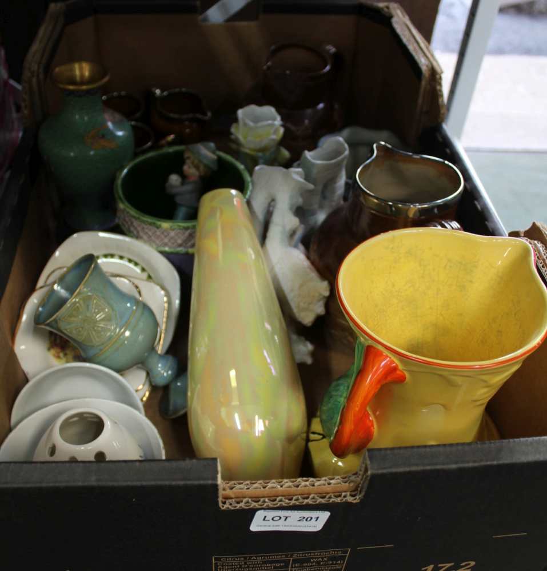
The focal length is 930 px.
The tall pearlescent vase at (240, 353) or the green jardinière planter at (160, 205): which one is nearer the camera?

the tall pearlescent vase

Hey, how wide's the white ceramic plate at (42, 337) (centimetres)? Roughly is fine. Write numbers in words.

twelve centimetres

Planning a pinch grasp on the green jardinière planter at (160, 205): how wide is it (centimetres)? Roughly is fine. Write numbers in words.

thirteen centimetres

